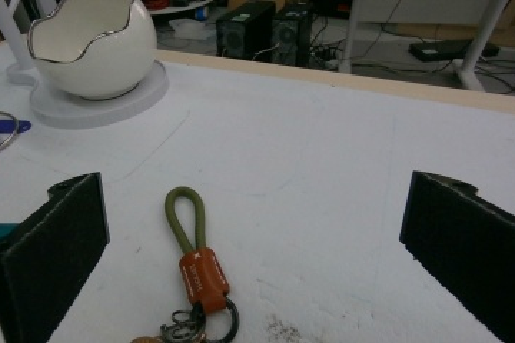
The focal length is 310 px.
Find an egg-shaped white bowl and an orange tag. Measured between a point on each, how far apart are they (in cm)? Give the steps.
Egg-shaped white bowl: pixel (92, 25), depth ≈ 37.3 cm
Orange tag: pixel (206, 283), depth ≈ 17.9 cm
Offset in the image plane ≈ 28.3 cm
Depth offset = 37.3 - 17.9 = 19.4 cm
Total distance = sqrt(offset in the image plane^2 + depth offset^2) = sqrt(28.3^2 + 19.4^2) = 34.3 cm
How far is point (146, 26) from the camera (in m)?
0.326
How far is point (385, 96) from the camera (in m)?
0.343
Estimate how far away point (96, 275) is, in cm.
20.3
